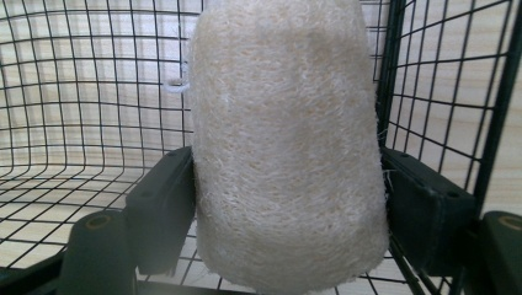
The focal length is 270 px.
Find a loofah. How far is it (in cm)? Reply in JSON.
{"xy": [286, 140], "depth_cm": 6.9}
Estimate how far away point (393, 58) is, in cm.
13.5
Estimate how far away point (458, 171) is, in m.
0.146
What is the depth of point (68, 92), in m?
0.162
